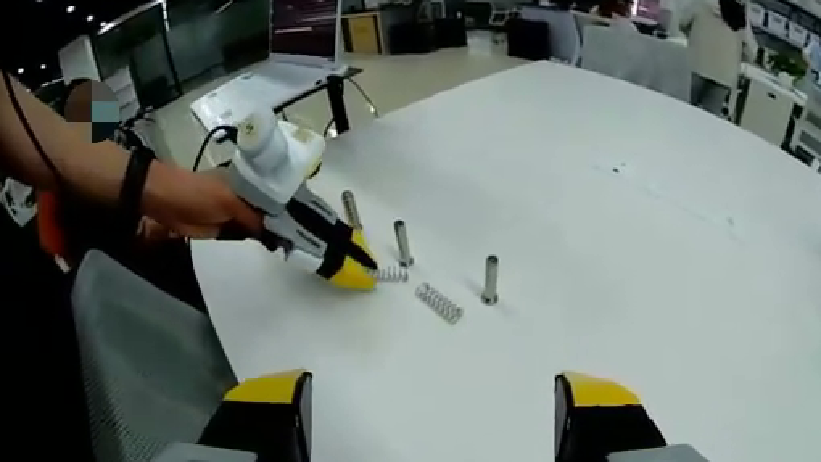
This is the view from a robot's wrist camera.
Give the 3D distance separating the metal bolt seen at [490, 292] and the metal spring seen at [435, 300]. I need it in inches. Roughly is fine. 2 inches
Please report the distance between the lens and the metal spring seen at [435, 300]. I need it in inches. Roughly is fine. 13 inches
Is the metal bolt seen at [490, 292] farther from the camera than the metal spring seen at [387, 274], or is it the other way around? the metal spring
